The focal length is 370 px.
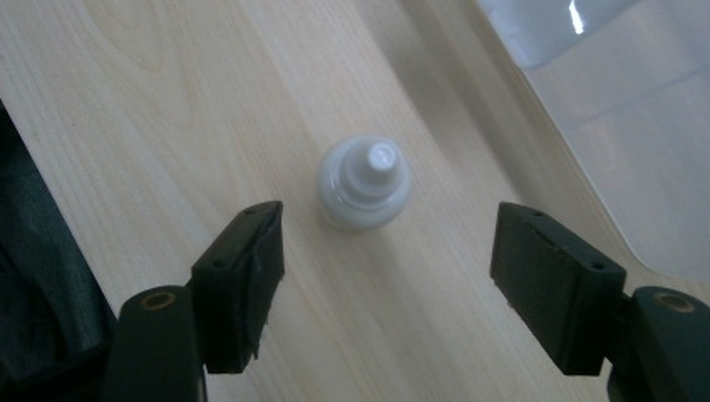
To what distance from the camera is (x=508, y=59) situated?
0.585 feet

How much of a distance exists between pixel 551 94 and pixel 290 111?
0.13 meters

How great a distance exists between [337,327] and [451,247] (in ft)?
0.20

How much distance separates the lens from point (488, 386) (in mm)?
163

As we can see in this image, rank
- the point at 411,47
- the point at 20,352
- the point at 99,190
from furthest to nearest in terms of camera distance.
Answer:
the point at 20,352
the point at 411,47
the point at 99,190

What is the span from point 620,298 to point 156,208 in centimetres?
16.1

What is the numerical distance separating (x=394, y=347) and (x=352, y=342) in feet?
0.06

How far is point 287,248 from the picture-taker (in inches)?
6.26

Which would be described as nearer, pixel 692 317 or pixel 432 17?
pixel 692 317

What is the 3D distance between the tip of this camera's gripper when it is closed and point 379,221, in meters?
0.05

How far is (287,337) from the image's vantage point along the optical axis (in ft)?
0.51

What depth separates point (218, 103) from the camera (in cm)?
16.1

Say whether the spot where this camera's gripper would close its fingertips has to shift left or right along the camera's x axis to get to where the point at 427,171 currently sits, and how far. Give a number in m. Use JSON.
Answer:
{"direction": "right", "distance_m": 0.025}

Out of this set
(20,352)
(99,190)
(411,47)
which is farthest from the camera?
(20,352)

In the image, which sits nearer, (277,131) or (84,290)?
(277,131)

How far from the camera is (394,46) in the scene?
0.566 ft

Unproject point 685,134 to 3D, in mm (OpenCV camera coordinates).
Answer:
(169, -34, 184)

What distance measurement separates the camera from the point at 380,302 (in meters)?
0.16

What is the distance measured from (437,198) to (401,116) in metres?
0.04

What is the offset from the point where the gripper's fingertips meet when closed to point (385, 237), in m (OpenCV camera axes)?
(0.005, 0.010, 0.052)

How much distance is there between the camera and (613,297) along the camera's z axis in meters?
0.07

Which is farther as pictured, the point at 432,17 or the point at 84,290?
the point at 84,290

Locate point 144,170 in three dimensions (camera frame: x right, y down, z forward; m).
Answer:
(-0.090, -0.013, 0.155)

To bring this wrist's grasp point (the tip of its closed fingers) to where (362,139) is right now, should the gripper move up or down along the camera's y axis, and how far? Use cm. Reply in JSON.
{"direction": "up", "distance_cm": 3.4}

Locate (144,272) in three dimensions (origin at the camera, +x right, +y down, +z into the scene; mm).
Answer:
(-88, 30, 151)

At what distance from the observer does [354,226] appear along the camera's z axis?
16.2cm

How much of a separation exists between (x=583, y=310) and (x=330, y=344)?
0.11m
